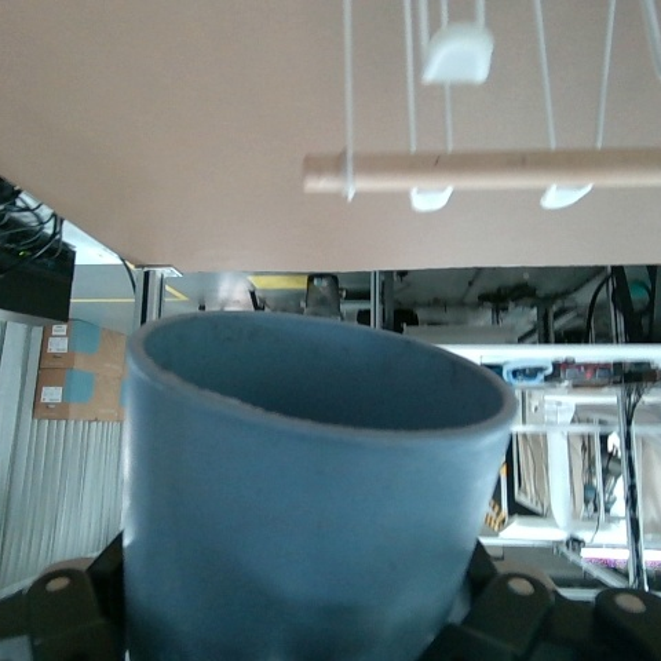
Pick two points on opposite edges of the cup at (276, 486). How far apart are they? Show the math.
Physical size ~ 6.4 cm
Endpoints: (124, 486), (493, 486)
Size in the image = 493 - 124 = 369 px
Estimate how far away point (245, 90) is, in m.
0.436
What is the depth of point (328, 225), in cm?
72.1
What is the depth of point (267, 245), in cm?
80.4
